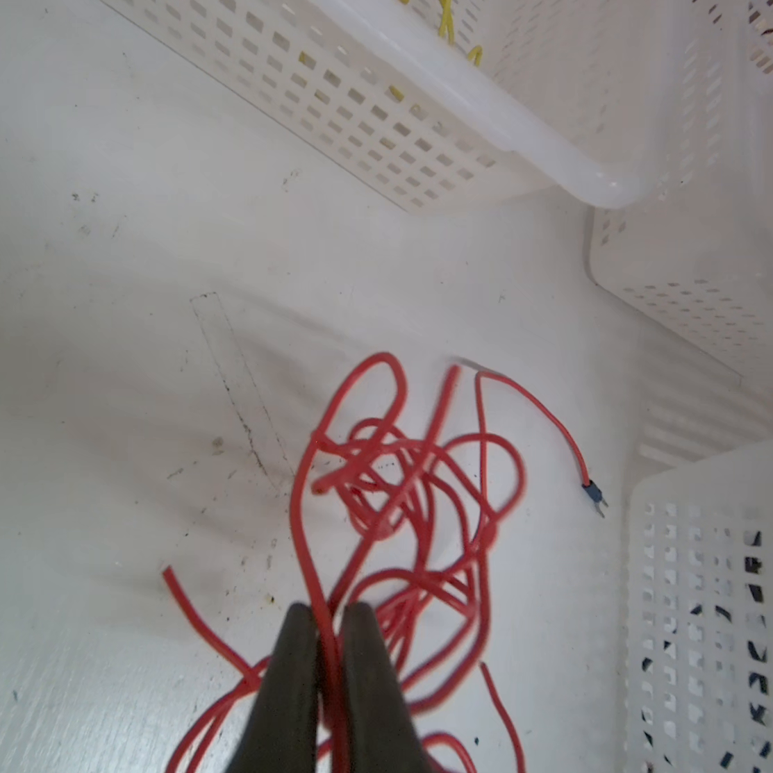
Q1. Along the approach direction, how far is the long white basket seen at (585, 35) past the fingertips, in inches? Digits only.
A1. 7.9

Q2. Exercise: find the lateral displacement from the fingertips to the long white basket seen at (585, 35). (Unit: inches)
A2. right by 4.9

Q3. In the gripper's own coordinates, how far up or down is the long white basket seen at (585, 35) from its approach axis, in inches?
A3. up by 4.8

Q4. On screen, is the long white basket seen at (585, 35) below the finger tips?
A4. no

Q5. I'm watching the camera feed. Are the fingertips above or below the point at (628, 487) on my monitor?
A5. below

